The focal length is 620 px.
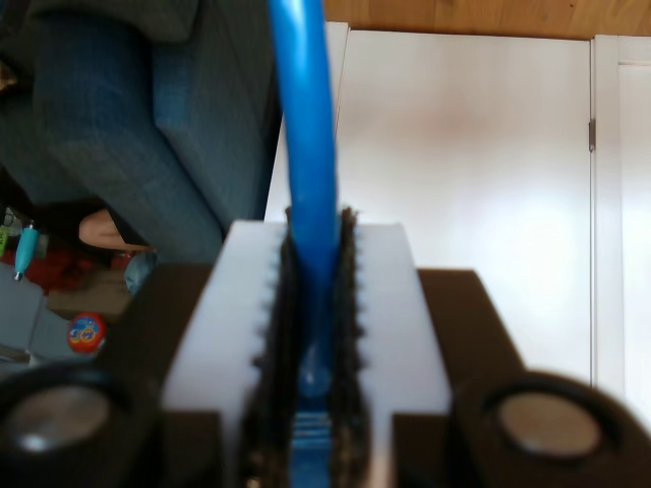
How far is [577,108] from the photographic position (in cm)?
184.5

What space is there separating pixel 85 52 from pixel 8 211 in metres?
1.99

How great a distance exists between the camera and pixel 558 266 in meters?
1.65

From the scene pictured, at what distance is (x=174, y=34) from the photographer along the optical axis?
1.11 meters

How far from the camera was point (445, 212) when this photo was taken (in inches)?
68.58

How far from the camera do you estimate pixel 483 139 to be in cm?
182.7

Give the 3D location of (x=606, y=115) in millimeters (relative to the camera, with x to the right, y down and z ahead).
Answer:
(800, -370, 1824)

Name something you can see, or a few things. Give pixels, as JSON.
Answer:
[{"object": "cable", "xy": [304, 133]}]

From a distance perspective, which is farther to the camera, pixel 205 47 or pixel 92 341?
pixel 92 341

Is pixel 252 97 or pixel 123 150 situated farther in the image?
pixel 252 97

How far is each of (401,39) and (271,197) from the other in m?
0.70

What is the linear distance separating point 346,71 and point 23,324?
109.81 inches

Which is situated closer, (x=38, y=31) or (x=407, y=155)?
(x=38, y=31)

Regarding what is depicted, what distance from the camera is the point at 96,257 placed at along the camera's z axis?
3434mm

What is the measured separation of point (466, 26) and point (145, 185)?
49.85 inches

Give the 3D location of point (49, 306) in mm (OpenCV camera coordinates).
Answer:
(-1667, 381, 3672)

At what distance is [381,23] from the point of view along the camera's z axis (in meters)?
2.00

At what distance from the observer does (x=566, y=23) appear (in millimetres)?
1926
